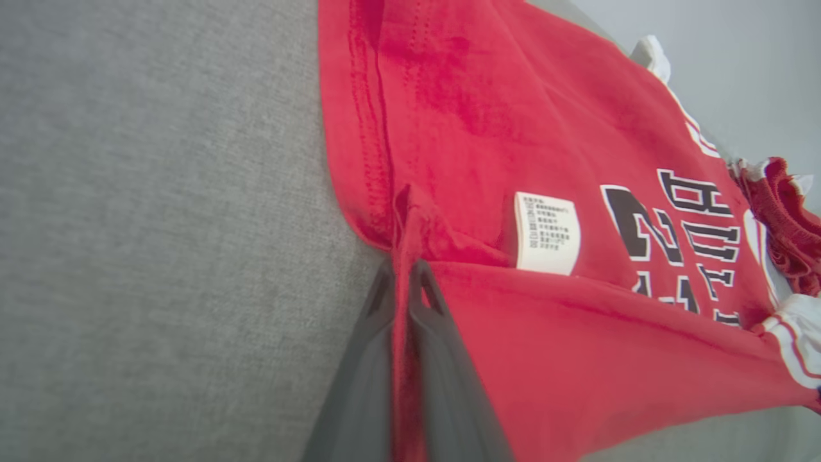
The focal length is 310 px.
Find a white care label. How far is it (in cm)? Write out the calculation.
Position in the image: (548, 228)
Opposite edges: (547, 197), (547, 272)
Size in pixels = 272 - 197 = 75 px
True size ≈ 3.1 cm
Distance from the camera = focal length · true size / size in pixels = 310 · 3.1 / 75 = 12.8 cm
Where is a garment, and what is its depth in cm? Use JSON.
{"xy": [500, 122], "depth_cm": 13.4}
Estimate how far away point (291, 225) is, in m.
0.093
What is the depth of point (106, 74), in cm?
7.9
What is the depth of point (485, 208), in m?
0.124
